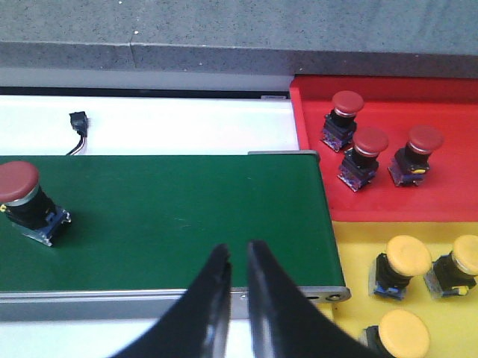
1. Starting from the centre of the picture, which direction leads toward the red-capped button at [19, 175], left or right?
left
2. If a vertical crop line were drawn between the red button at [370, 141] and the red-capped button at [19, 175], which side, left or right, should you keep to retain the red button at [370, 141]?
right
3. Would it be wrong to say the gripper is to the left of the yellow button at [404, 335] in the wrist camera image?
no
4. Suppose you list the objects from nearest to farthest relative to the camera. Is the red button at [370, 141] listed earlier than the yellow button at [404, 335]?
no
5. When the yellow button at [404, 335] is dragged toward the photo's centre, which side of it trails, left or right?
right
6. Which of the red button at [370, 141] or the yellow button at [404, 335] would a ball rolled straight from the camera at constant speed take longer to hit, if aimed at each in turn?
the red button
